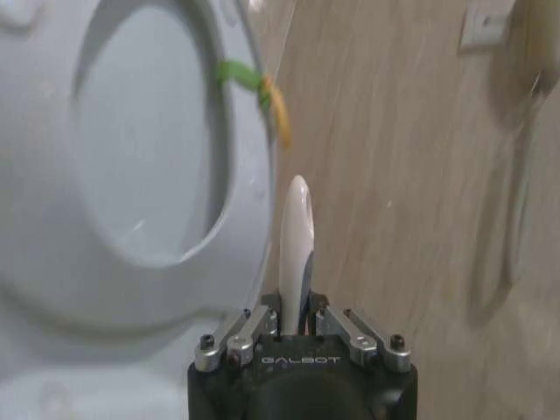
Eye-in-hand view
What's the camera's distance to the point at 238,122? The depth is 17.1in.
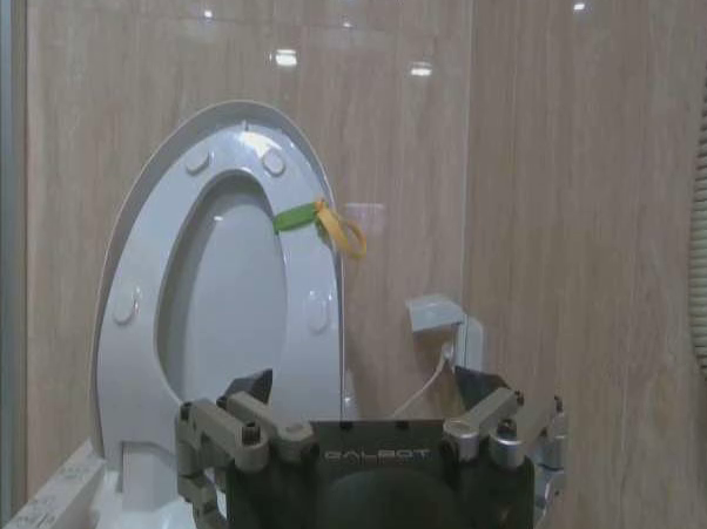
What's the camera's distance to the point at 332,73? The depth is 35.7in.
